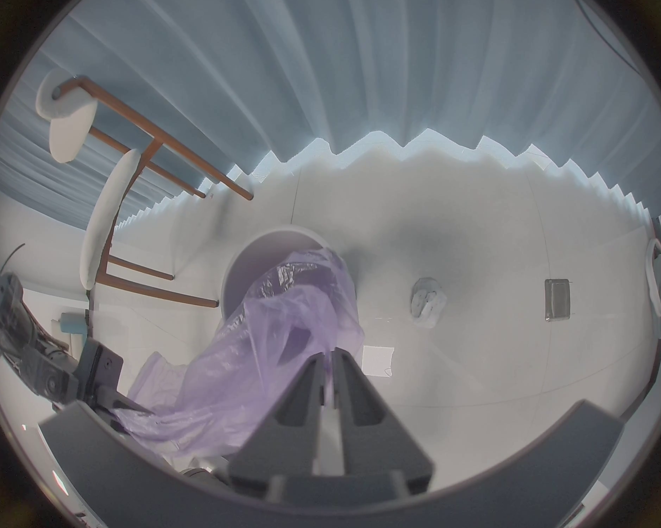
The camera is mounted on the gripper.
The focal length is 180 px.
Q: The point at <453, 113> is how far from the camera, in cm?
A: 36.3
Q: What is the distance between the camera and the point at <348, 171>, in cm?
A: 56.1
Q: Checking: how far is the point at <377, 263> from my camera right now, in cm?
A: 47.2
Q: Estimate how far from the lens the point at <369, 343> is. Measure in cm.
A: 43.3
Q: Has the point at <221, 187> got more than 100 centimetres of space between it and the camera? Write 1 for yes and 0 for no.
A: 0
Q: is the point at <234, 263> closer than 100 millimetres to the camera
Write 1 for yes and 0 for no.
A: 0
